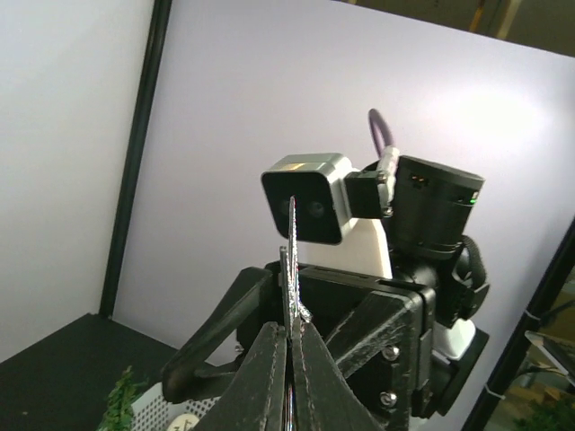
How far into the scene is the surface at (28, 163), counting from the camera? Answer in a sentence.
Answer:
The surface at (28, 163) sits about 65.1cm away.
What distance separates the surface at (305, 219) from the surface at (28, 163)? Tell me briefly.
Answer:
Around 68.9cm, point to point.
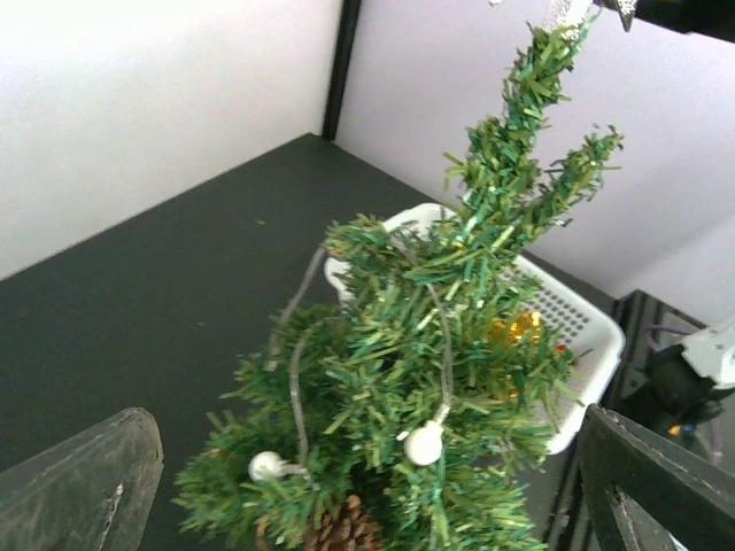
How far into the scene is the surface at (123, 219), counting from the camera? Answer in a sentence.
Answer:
The surface at (123, 219) sits about 69.2cm away.
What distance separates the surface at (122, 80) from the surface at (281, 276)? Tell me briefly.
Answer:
Around 32.9cm, point to point.
